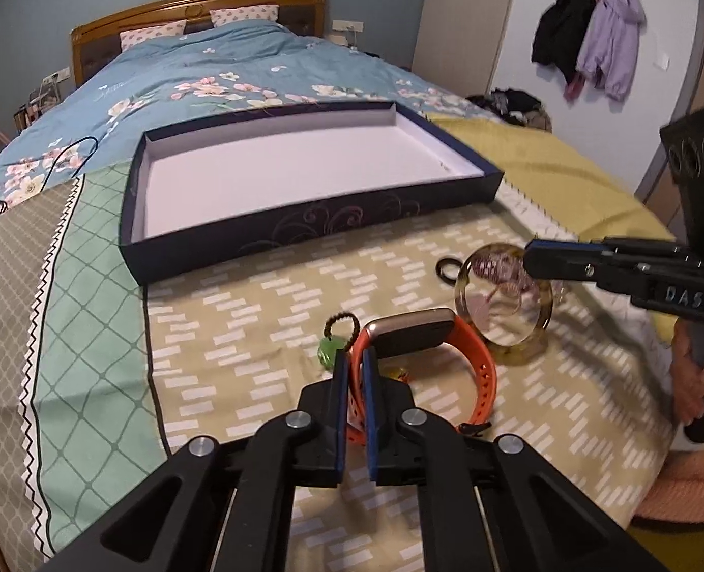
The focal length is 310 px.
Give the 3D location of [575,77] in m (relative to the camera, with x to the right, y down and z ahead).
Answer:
(1.159, -1.068, 1.025)

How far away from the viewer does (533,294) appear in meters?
0.188

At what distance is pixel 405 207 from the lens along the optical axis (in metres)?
0.217

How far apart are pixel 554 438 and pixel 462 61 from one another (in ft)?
7.974

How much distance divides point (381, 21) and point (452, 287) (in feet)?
8.740

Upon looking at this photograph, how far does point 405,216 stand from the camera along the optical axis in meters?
0.227

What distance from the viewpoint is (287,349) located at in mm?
147

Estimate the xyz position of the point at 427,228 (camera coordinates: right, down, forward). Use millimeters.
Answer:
(55, -42, 223)

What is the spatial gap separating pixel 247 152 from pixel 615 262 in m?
0.299

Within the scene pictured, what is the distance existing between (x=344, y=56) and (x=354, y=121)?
1.169m

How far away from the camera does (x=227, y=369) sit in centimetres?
13.4

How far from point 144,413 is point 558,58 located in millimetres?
1845

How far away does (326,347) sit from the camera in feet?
0.466

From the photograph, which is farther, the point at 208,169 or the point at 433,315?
the point at 208,169

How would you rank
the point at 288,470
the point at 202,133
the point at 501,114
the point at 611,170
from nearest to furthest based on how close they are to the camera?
the point at 288,470
the point at 202,133
the point at 611,170
the point at 501,114

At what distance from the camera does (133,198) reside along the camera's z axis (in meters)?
0.174

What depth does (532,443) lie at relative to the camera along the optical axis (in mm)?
123

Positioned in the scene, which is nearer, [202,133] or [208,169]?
[208,169]

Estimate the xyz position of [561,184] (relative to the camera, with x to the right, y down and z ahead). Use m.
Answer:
(0.274, -0.131, 0.328)

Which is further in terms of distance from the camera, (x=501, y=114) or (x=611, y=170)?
(x=501, y=114)

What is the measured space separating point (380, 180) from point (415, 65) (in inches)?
106.07

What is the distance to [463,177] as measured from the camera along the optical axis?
0.221m

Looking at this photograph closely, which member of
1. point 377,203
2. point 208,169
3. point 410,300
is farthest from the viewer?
point 208,169
